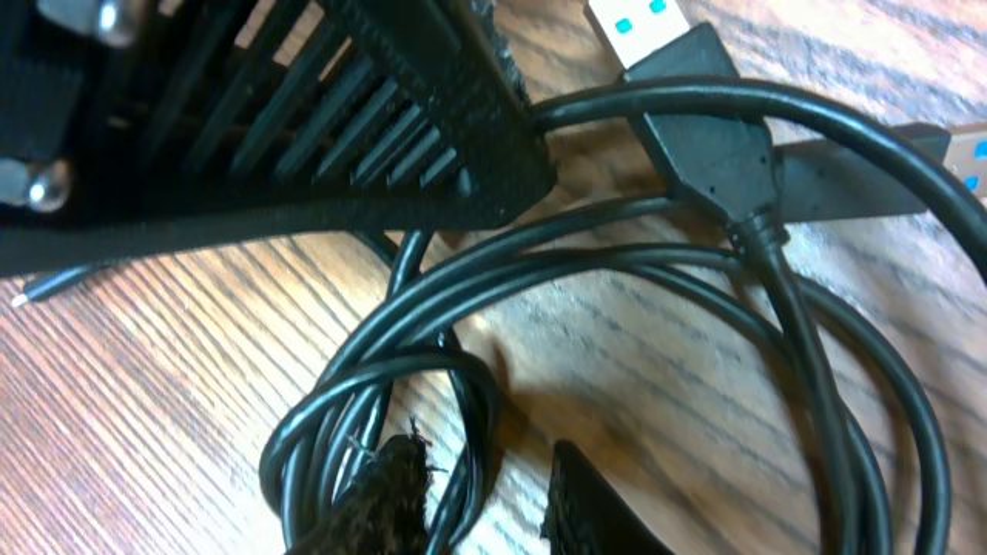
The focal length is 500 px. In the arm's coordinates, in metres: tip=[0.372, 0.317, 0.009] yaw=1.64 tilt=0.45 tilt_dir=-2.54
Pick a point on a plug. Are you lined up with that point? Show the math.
Plug: at (707, 148)
Spot straight below the gripper: (503, 434)
Gap right in the image ≈ 0.036 m
Gap up in the image ≈ 0.055 m
Image right, in the arm's axes = (cos(yaw), sin(yaw)) = (cos(1.64), sin(1.64)) = (-0.069, 0.998)
Image up, in the arm's axes = (-sin(yaw), cos(yaw)) = (-0.998, -0.069)
Move = gap right × image right + gap up × image up = 0.036 × (-0.069, 0.998) + 0.055 × (-0.998, -0.069) = (-0.057, 0.032) m
New position = tip + move = (0.372, 0.317) + (-0.057, 0.032) = (0.315, 0.349) m
Length of the move = √((-0.057)² + 0.032²) = 0.065 m
Lined up (within 0.02 m)? 0.065 ≥ 0.02, so no
